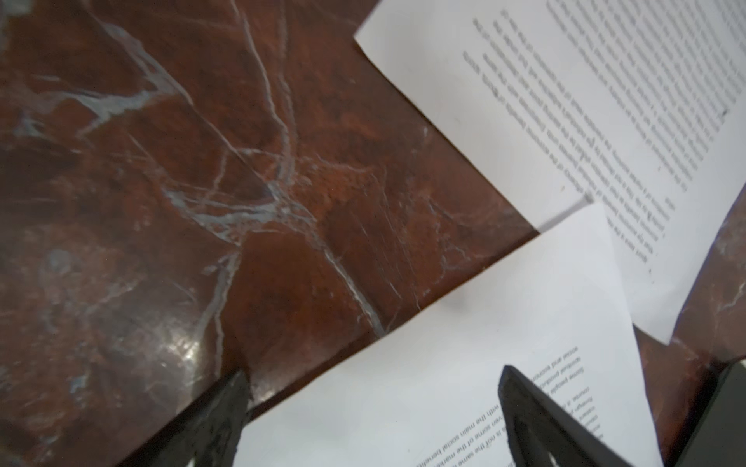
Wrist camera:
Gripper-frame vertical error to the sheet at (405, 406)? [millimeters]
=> down: 27
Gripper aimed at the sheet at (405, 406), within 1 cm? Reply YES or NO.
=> NO
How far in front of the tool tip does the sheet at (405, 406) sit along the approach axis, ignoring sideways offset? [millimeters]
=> 9
